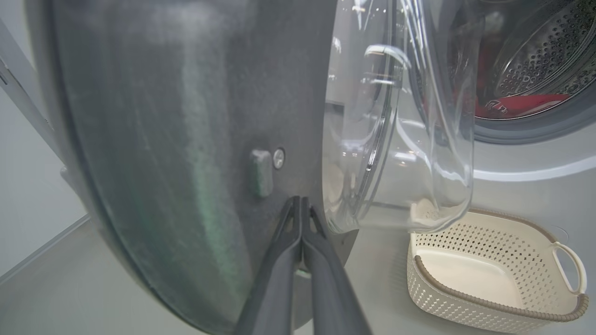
How far is the spot at pixel column 520, row 70 from where the picture was taken?
[1] 56.3 centimeters
[2] 106.0 centimeters
[3] 199.6 centimeters
[4] 375.7 centimeters
1
How far does the camera sit from the spot at pixel column 353, row 261?
[1] 25.6 centimeters
[2] 54.1 centimeters
2
Who's farther from the camera here, the spot at pixel column 538, row 126 or the spot at pixel column 484, row 201?
[1] the spot at pixel column 484, row 201
[2] the spot at pixel column 538, row 126
1
If I drew a straight line from the spot at pixel column 531, row 130 to the spot at pixel column 520, row 70, how long would it be?
[1] 52.7 centimeters
[2] 147.1 centimeters
[3] 31.5 centimeters
[4] 88.0 centimeters
3
